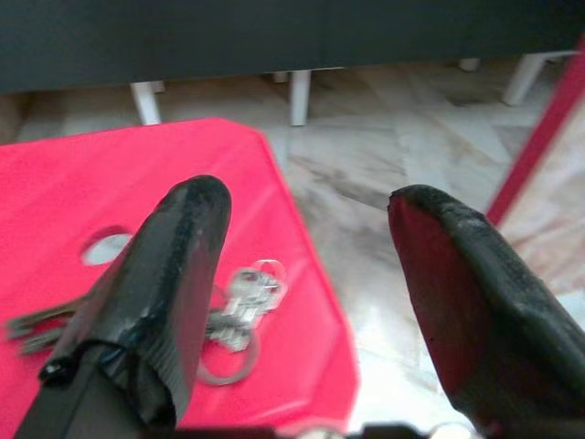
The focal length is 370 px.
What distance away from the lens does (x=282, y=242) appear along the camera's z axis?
9.45 inches

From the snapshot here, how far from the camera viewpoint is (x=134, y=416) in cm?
6.6

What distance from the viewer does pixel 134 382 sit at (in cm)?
6.3

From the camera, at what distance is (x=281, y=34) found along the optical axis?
808 millimetres

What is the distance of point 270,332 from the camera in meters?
0.20

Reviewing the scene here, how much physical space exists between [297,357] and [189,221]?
13.9 cm

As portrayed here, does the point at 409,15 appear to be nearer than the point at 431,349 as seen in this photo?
No

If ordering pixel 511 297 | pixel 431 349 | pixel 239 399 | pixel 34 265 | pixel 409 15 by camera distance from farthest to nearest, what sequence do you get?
1. pixel 409 15
2. pixel 34 265
3. pixel 239 399
4. pixel 431 349
5. pixel 511 297

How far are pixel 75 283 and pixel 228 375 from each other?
106 millimetres

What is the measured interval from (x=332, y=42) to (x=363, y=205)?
38.5cm

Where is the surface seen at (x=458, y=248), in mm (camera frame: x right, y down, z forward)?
(30, 6, 66)

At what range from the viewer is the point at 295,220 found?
0.25 metres

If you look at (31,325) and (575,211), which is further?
(575,211)

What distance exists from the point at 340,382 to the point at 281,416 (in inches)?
1.35

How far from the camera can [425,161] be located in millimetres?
1032

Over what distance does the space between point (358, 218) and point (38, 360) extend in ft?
2.49

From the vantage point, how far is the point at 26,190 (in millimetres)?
258

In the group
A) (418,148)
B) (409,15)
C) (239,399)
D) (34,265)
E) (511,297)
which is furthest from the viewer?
(418,148)

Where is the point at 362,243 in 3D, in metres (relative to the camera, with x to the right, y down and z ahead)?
(0.160, 0.065, 0.832)

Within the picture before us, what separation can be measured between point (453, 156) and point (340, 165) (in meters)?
0.34

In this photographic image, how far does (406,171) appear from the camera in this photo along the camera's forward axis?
1.00 metres

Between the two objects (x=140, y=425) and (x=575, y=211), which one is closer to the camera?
(x=140, y=425)

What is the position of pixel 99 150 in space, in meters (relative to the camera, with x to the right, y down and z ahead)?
(-0.151, -0.051, 0.290)
